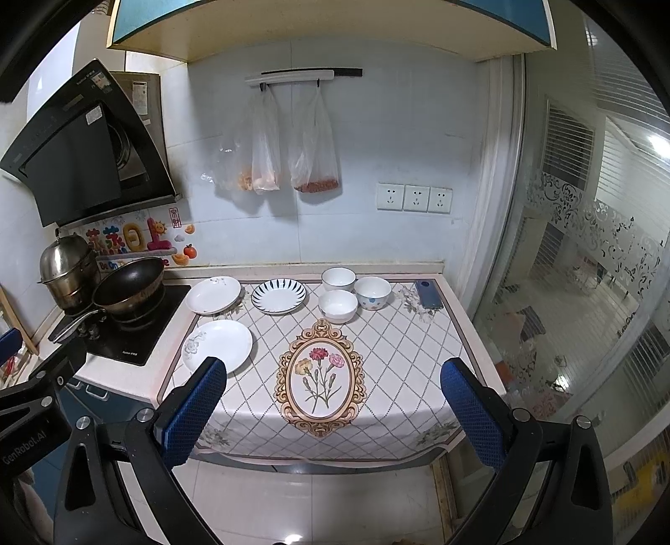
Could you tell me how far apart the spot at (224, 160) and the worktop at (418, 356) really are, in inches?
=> 31.2 in
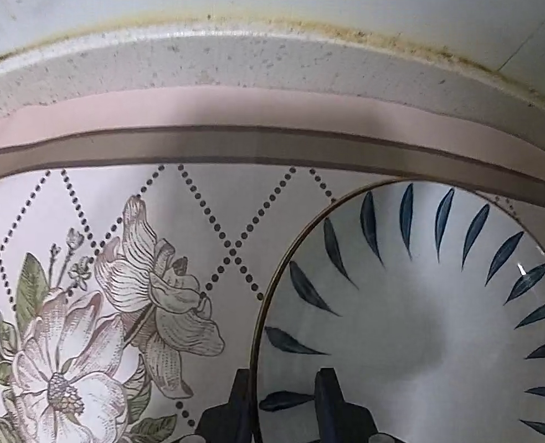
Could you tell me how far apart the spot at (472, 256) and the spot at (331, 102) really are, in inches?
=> 4.8 in
